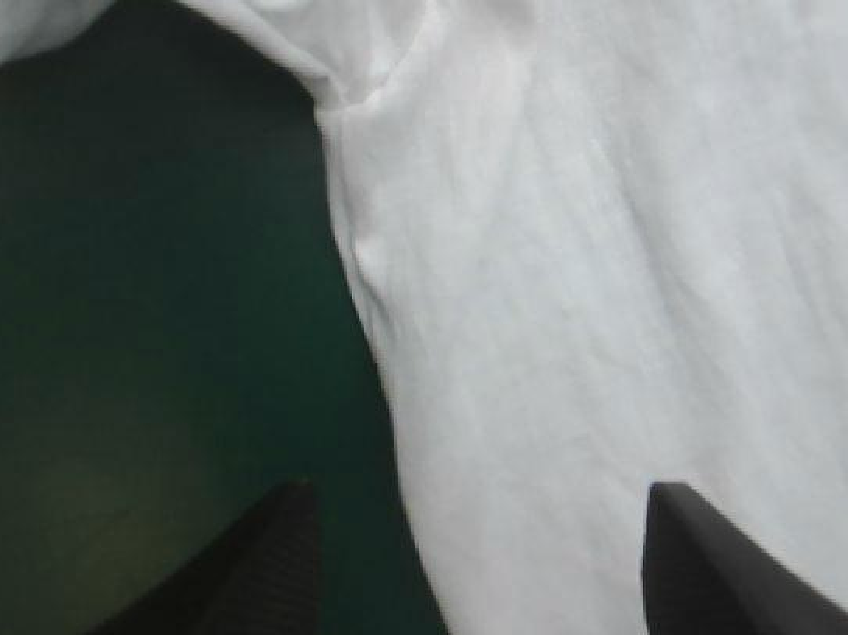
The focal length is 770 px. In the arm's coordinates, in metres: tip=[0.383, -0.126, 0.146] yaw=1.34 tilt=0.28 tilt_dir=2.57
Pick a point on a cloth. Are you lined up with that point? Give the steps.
Cloth: at (662, 240)
Where the gripper would land: (462, 443)
Gap right in the picture ~ 0.050 m
Gap up in the picture ~ 0.047 m
Picture right, in the arm's axes = (cos(yaw), sin(yaw)) = (cos(1.34), sin(1.34)) = (0.229, 0.973)
Picture up, in the arm's axes = (-sin(yaw), cos(yaw)) = (-0.973, 0.229)
Move = gap right * picture right + gap up * picture up = 0.050 * (0.229, 0.973) + 0.047 * (-0.973, 0.229) = (-0.034, 0.059) m
Goal = tip + move = (0.383, -0.126) + (-0.034, 0.059) = (0.349, -0.067) m
Distance to move = sqrt((-0.034)**2 + 0.059**2) = 0.068 m
Lined up (within 0.02 m)? 0.068 >= 0.02, so no
